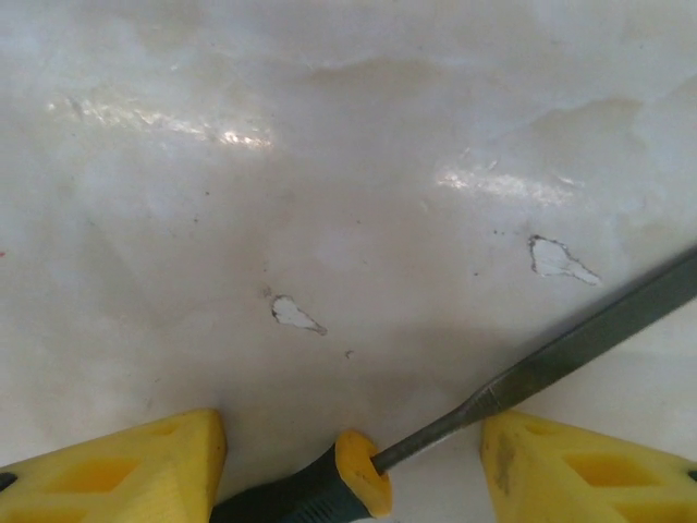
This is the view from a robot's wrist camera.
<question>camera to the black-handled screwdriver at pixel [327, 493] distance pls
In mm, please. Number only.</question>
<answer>95</answer>
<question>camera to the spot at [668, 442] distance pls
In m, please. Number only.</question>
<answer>0.093</answer>
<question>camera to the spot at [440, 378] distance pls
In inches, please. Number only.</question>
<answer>3.5</answer>
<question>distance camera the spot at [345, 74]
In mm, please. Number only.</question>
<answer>73</answer>
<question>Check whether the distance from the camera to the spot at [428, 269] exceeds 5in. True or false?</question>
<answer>False.</answer>
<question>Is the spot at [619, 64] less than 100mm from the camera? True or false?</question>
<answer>True.</answer>
